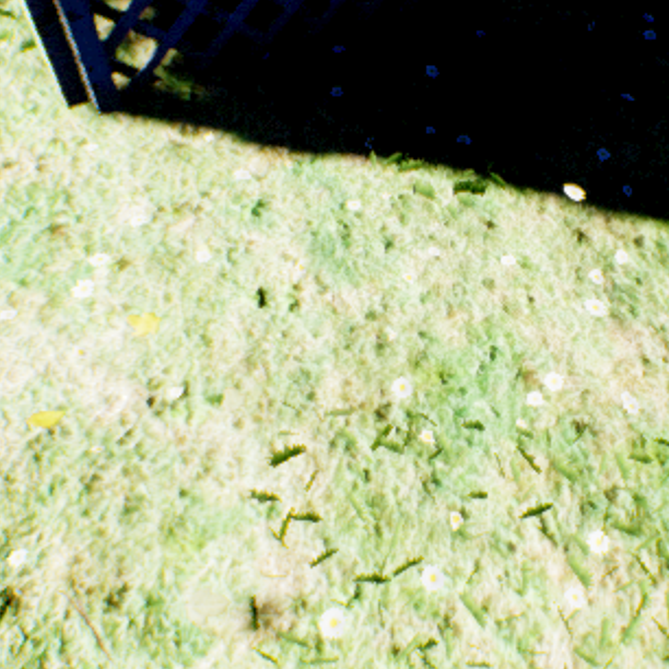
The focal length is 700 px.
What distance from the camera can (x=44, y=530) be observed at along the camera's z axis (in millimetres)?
2408

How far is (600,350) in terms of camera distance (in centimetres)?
272

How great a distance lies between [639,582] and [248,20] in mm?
3146

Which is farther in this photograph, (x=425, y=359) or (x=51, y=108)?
(x=51, y=108)

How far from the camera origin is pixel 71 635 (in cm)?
227

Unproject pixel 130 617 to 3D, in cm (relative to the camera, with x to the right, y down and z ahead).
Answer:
(-58, 84, 229)

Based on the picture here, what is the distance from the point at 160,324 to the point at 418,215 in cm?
111

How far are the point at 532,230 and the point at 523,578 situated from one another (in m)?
1.48

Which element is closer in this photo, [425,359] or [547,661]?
[547,661]

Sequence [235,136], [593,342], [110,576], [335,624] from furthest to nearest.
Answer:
[235,136] > [593,342] > [110,576] > [335,624]

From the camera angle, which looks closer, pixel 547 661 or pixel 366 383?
pixel 547 661

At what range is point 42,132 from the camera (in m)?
3.27

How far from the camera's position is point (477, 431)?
8.31 feet

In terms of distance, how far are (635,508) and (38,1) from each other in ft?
9.57

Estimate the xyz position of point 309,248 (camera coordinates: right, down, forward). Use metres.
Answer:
(-0.08, -0.35, 2.89)

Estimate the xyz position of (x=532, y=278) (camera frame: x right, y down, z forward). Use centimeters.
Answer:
(85, -24, 285)

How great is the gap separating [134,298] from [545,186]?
6.02 ft

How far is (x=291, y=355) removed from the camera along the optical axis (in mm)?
2681

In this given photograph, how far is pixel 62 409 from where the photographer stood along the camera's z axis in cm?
259

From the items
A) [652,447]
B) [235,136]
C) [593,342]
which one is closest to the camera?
[652,447]

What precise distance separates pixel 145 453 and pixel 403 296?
1077 mm

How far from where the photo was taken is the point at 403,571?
2.33 meters

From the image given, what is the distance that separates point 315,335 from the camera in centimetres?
272
